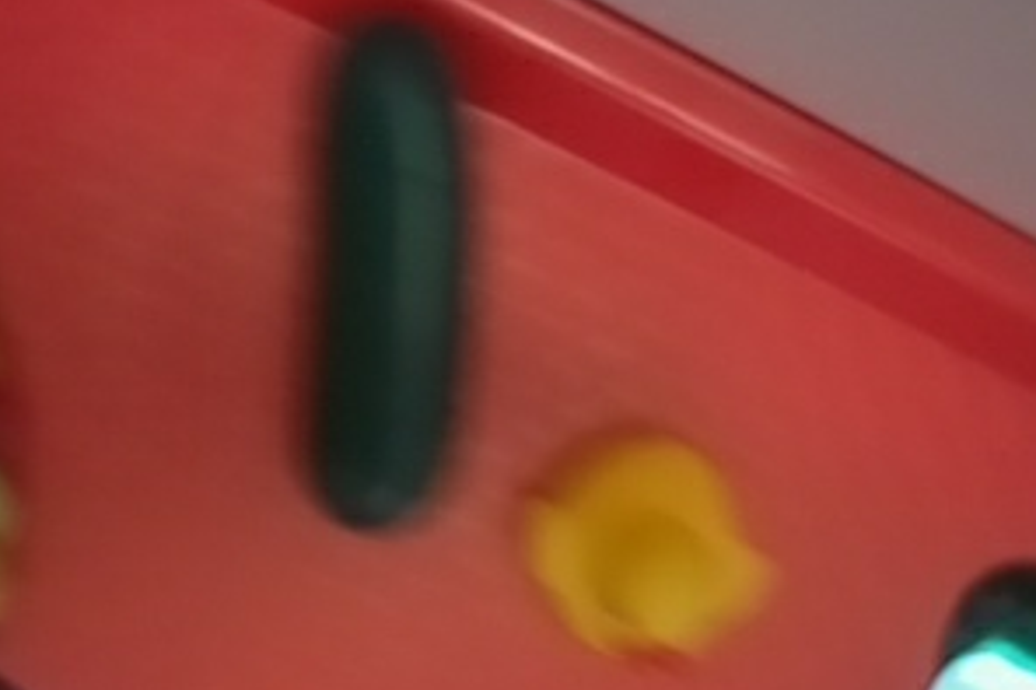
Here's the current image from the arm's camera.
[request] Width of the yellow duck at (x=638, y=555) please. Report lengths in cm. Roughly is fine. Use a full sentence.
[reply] The width across the yellow duck at (x=638, y=555) works out to 3 centimetres.
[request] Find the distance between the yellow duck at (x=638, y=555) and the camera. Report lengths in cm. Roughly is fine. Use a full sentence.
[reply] From where the picture was taken, the yellow duck at (x=638, y=555) is about 18 centimetres away.
